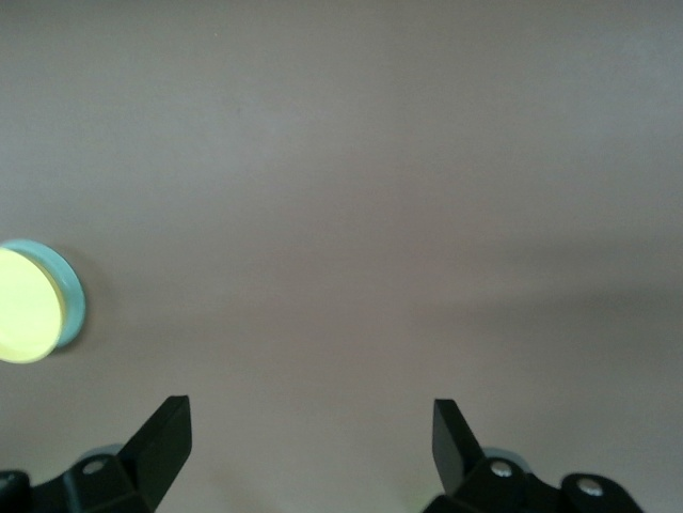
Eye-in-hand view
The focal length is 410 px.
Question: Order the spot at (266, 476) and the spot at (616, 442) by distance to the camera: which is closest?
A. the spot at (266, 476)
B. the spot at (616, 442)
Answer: B. the spot at (616, 442)

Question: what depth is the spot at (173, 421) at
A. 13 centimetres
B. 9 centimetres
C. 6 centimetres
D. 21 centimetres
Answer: A. 13 centimetres

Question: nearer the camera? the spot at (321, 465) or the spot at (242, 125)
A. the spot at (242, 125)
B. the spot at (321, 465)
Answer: A. the spot at (242, 125)

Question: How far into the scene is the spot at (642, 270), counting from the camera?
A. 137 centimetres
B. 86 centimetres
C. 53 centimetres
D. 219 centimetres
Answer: C. 53 centimetres

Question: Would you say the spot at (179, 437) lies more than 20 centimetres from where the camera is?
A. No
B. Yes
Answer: A. No

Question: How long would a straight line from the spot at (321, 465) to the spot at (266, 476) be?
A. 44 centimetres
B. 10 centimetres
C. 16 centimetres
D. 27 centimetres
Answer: B. 10 centimetres

